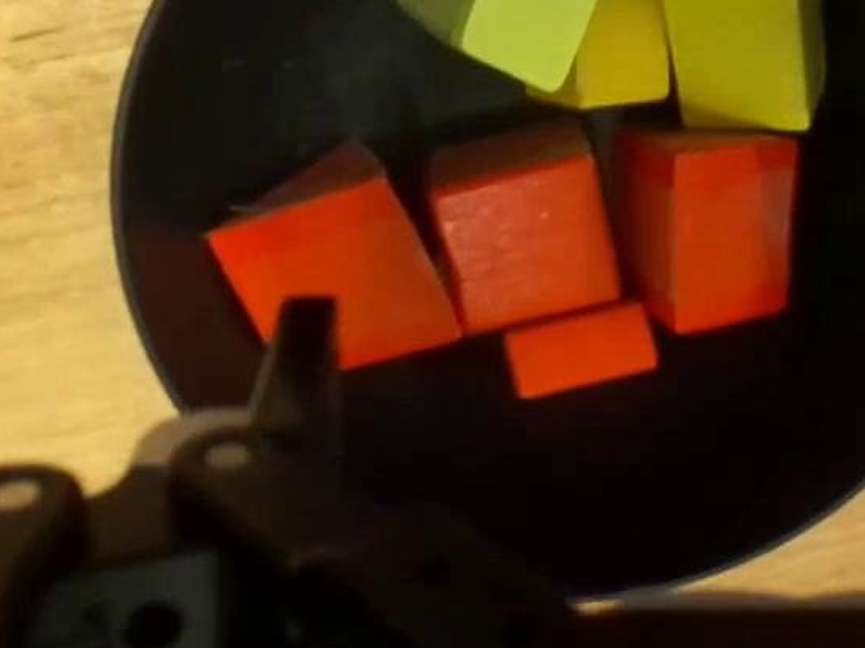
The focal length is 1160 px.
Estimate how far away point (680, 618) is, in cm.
9.2
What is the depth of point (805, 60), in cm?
23.8
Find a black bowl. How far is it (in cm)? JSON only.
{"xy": [636, 479], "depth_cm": 27.0}
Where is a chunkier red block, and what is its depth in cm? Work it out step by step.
Location: (707, 182)
Edge pixels: (700, 329), (709, 131)
Span in pixels = sqrt((709 - 700)**2 + (329 - 131)**2) = 198 px
Real span ~ 4.3 cm
Depth = focal length * real span / span in pixels = 1160 * 4.3 / 198 = 25.2 cm
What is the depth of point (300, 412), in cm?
12.5
